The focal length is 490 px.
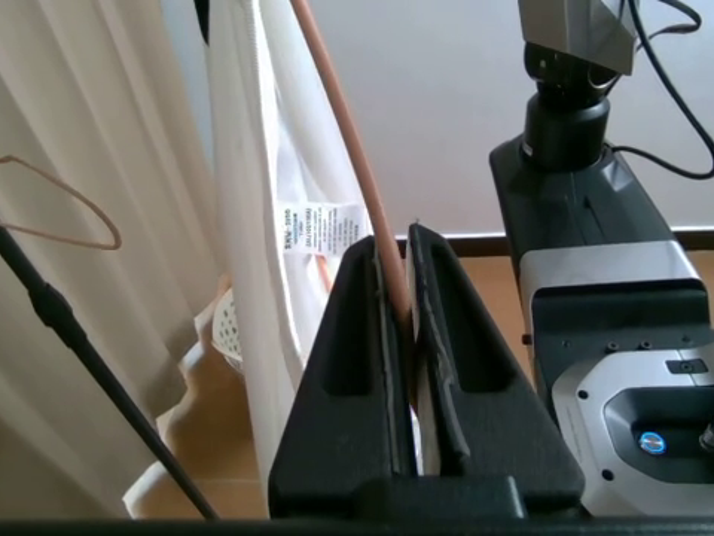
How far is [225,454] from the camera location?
1.304 metres

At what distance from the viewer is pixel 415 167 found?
58.46 inches

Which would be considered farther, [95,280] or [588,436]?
[95,280]

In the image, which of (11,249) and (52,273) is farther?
(52,273)

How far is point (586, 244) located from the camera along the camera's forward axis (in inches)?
18.01

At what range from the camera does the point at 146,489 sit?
47.14 inches

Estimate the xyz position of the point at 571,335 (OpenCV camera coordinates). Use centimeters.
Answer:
(19.2, 6.0, 42.6)

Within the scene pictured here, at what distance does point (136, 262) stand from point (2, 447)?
0.411 meters

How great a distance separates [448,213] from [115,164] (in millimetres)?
1004

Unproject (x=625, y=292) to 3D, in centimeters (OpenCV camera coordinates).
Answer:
(23.7, 2.2, 42.0)

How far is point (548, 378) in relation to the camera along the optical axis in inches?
16.03

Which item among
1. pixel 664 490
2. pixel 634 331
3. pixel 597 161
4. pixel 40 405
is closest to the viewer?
pixel 664 490

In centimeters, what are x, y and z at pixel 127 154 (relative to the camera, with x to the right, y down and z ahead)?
(-46.2, -23.0, 96.4)

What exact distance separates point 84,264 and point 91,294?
0.203 feet

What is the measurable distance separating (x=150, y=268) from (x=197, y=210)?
0.731 feet

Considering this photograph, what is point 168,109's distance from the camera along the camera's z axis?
1.072 m

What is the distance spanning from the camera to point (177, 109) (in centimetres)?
110.7

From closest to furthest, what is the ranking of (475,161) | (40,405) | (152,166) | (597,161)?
(597,161) < (40,405) < (152,166) < (475,161)

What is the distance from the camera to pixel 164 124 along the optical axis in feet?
3.498

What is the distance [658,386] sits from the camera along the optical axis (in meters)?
0.359

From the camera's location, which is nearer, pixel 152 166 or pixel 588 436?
pixel 588 436

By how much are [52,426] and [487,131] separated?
1.256 m

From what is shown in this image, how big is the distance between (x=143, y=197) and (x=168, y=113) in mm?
203
